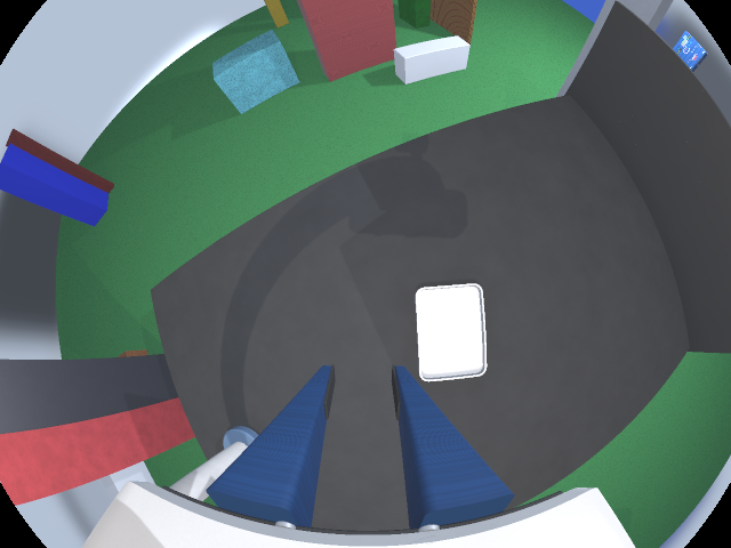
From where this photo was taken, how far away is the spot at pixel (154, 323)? about 1.439 m
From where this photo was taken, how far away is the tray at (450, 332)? about 0.359 m
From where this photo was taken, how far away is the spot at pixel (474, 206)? about 0.387 m
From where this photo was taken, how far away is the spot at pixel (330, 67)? about 1.418 m
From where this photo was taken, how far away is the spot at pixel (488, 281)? about 0.366 m
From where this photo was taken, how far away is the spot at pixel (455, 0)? about 1.158 m
